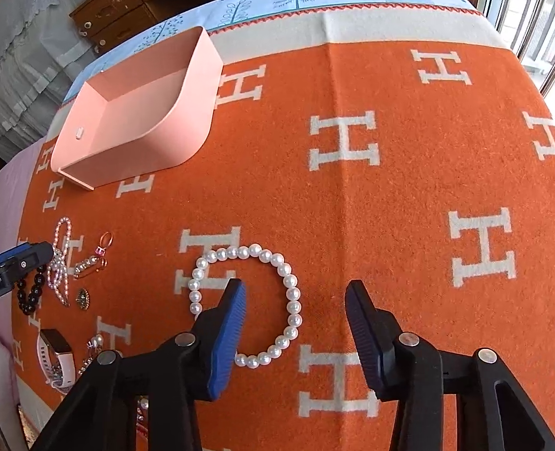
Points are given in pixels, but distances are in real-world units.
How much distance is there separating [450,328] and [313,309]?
0.250ft

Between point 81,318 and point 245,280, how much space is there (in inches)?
6.55

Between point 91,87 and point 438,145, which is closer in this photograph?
point 438,145

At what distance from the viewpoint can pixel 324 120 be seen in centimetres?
17.1

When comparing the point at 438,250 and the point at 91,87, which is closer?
the point at 438,250

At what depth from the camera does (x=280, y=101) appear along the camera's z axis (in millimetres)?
187

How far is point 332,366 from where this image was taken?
0.128 metres

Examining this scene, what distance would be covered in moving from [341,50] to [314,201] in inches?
5.43

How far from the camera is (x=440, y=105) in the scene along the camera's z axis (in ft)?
0.494

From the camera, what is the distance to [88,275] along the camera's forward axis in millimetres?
194

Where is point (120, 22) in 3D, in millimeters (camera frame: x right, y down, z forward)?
(-672, -828, 754)

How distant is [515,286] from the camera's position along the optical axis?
0.108 m

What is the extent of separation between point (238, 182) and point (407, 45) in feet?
0.597

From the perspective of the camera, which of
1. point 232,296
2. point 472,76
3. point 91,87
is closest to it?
point 232,296

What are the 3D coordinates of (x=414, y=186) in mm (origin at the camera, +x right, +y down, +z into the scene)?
(79, -23, 142)

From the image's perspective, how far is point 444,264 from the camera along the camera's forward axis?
0.126 meters

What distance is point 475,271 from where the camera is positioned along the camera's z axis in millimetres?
119
